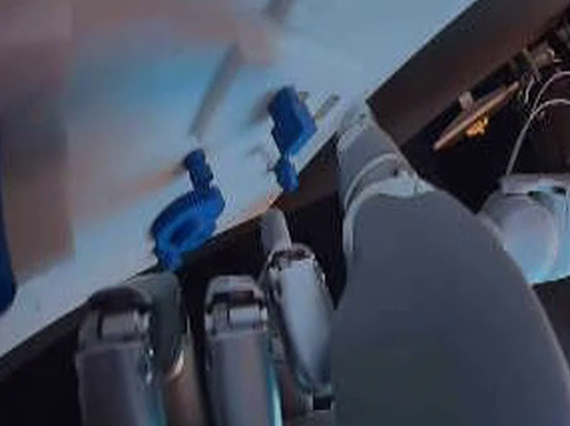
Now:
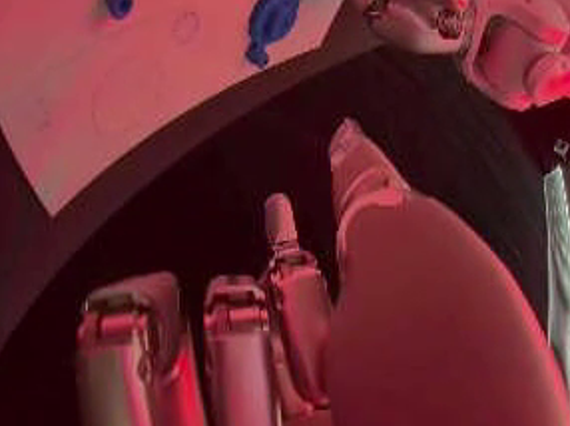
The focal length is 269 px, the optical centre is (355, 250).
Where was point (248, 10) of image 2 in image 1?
[148, 223]
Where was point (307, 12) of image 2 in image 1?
[242, 198]
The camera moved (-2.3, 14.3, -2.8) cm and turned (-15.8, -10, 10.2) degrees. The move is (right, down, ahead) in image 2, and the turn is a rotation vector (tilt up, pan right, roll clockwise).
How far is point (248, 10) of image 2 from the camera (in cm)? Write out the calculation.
Same point in image 1: (148, 223)
Lens distortion: too large to triangulate
Estimated depth ≈ 20.3 cm
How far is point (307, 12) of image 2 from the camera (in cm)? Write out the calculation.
Same point in image 1: (242, 198)
Lens distortion: too large to triangulate
Estimated depth ≈ 28.7 cm
